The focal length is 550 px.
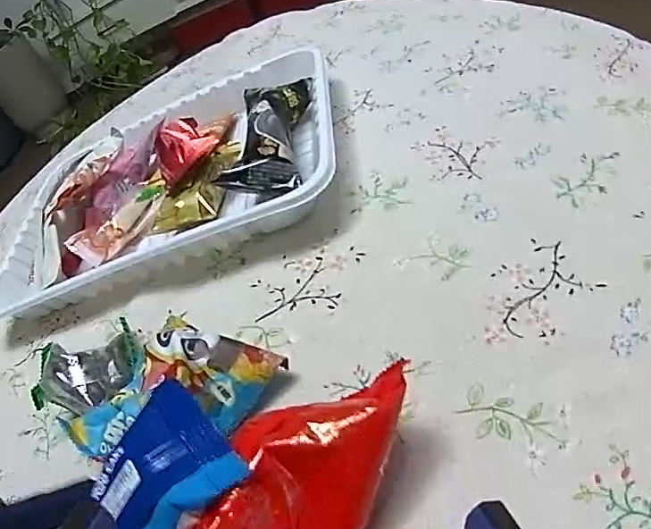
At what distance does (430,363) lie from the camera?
223mm

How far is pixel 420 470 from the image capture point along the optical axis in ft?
0.63

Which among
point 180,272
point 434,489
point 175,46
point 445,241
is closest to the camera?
point 434,489

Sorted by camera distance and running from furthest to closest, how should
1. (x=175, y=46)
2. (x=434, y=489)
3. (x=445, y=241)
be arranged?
(x=175, y=46) → (x=445, y=241) → (x=434, y=489)

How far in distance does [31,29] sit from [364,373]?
246.1 centimetres

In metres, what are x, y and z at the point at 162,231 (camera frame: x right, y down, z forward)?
(-0.101, -0.022, 0.333)

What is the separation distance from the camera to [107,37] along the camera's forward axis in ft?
6.46

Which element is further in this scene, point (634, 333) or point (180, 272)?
point (180, 272)

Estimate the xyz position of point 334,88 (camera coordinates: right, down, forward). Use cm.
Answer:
(0.9, -14.3, 42.5)

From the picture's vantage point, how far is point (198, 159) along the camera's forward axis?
0.34 metres

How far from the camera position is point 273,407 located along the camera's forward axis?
236 millimetres

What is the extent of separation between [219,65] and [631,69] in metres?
0.41

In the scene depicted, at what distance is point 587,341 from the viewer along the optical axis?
7.95 inches

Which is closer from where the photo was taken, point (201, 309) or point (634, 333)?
point (634, 333)

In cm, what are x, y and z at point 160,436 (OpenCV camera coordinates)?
(-5.5, 5.7, 17.0)

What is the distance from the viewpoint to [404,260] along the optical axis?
0.27 meters

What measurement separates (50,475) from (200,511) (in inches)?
5.91

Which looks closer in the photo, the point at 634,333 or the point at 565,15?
the point at 634,333

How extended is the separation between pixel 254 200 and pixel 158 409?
0.555 ft

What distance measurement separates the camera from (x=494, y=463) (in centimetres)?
18.3

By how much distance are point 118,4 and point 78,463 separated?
7.022ft

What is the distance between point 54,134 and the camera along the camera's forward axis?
227.3cm

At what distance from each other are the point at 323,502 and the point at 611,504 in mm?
100
